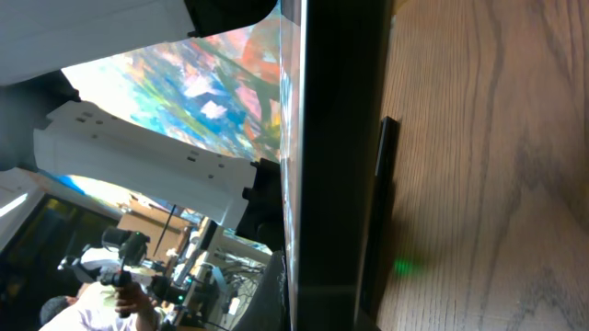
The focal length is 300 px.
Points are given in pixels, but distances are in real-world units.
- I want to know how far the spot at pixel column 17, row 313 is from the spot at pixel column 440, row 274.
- 5194 mm
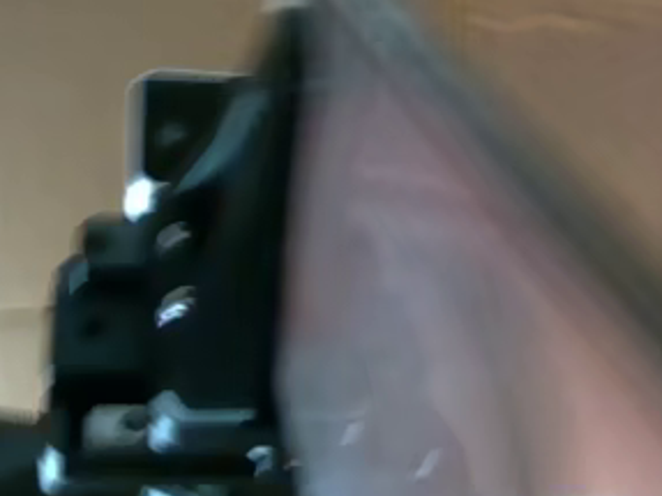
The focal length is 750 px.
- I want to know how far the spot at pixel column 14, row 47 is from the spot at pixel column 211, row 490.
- 642 mm
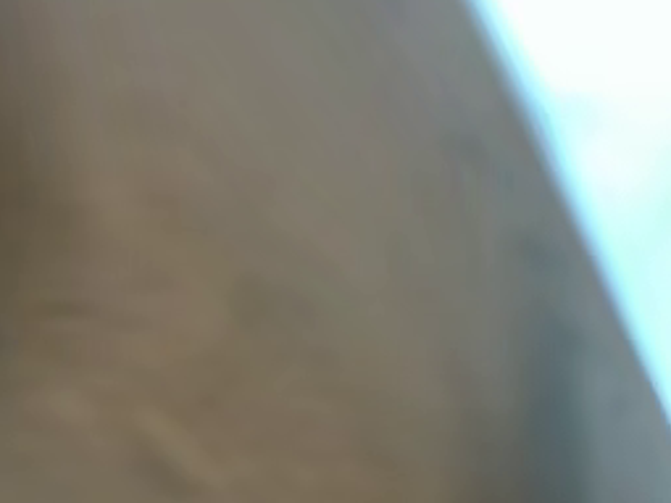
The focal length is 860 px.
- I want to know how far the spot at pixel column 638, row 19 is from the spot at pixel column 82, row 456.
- 412 mm
